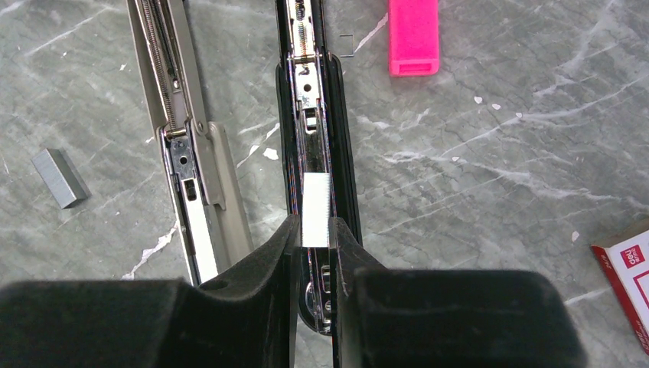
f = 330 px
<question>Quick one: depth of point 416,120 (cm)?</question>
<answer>around 18.8 cm</answer>
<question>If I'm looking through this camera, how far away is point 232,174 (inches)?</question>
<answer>around 7.5 in</answer>
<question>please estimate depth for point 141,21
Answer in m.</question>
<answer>around 0.172 m</answer>
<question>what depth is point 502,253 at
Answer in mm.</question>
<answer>around 187 mm</answer>
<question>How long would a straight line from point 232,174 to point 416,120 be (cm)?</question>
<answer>around 11.0 cm</answer>
